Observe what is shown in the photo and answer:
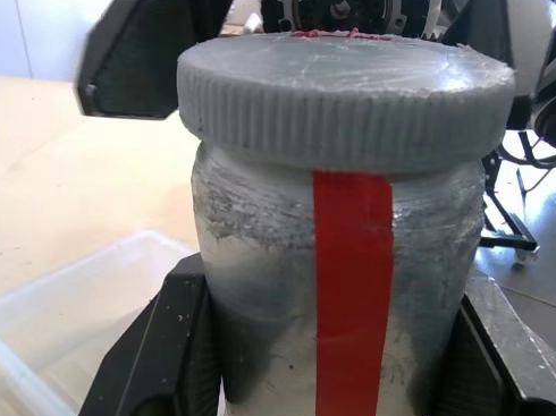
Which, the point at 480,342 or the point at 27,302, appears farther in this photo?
the point at 27,302

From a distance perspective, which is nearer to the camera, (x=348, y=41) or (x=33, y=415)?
(x=348, y=41)

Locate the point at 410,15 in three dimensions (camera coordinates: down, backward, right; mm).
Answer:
(-56, -131, 38)

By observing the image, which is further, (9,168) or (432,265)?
(9,168)

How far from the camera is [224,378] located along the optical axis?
0.269 ft

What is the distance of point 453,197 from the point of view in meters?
0.060

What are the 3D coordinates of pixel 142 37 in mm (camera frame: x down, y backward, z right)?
(-37, -100, -30)

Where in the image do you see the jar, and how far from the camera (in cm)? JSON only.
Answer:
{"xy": [343, 302], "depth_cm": 6.0}

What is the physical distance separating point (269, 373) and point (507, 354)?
35mm

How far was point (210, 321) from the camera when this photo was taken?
0.245 ft

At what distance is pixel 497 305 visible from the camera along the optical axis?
69mm

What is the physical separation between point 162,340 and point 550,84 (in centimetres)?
28.7

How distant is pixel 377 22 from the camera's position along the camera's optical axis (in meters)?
0.136

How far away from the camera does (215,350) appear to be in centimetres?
7.6

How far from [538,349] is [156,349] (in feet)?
0.179

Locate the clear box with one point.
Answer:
[60,323]

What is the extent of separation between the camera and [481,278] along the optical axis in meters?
0.075

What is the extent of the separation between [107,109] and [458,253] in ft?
0.241

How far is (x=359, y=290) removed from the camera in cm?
5.9
